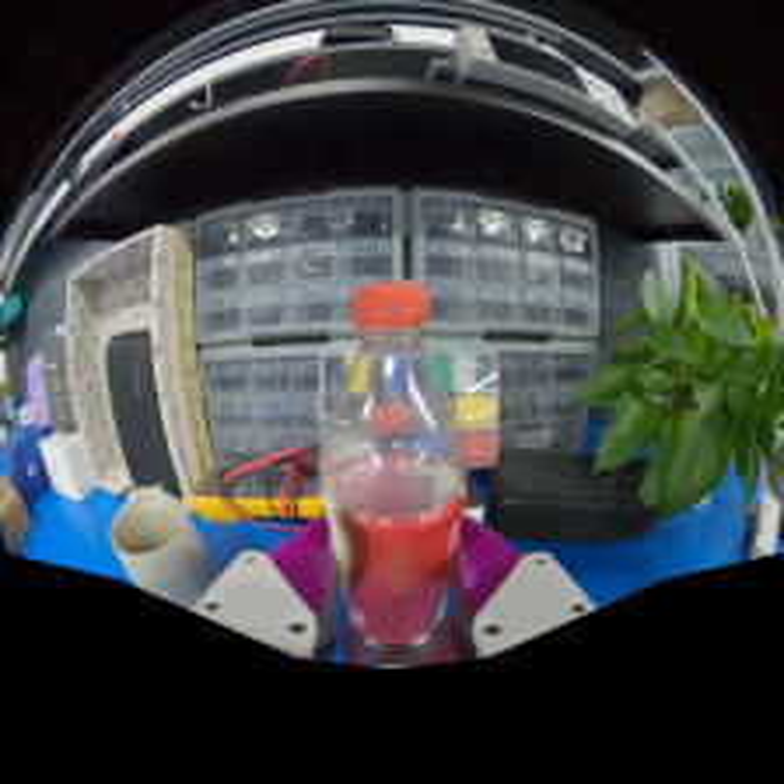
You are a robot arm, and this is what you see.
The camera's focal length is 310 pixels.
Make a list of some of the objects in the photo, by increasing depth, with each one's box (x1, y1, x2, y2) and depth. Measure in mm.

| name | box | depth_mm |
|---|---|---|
| black case | [486, 448, 658, 542] | 248 |
| yellow multimeter | [189, 466, 326, 525] | 298 |
| clear plastic drawer cabinet | [196, 189, 406, 346] | 329 |
| clear plastic drawer cabinet | [410, 189, 598, 340] | 340 |
| clear plastic drawer cabinet | [200, 346, 318, 466] | 365 |
| clear plastic drawer cabinet | [497, 343, 595, 452] | 382 |

